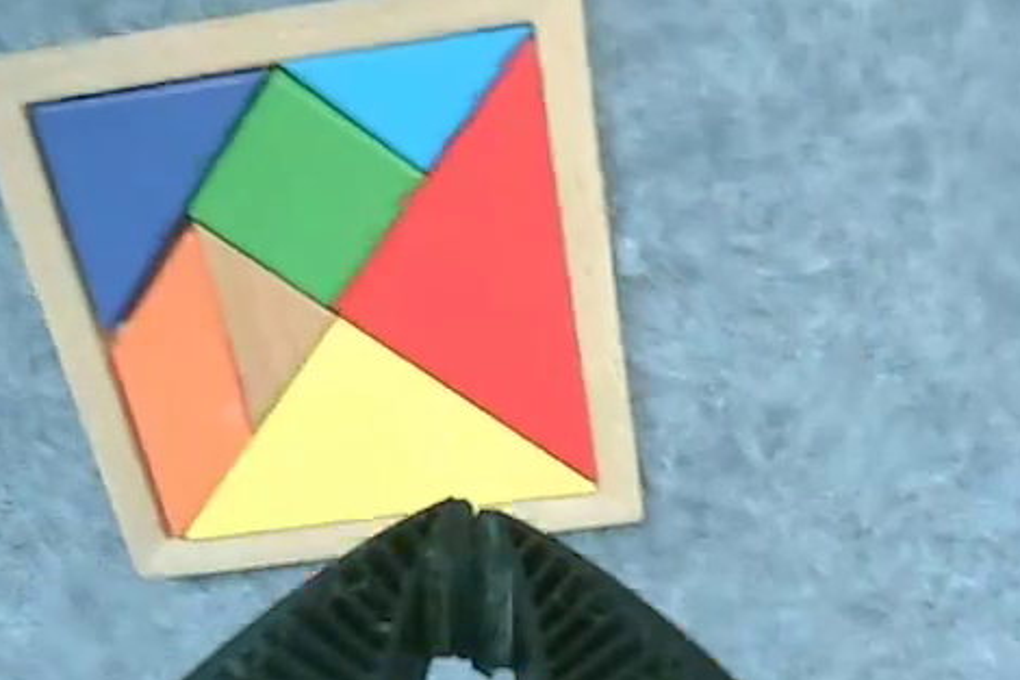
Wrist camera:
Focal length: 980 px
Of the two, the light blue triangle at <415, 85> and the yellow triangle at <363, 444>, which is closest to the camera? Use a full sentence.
Between the light blue triangle at <415, 85> and the yellow triangle at <363, 444>, the lens is nearest to the light blue triangle.
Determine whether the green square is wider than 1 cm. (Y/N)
Y.
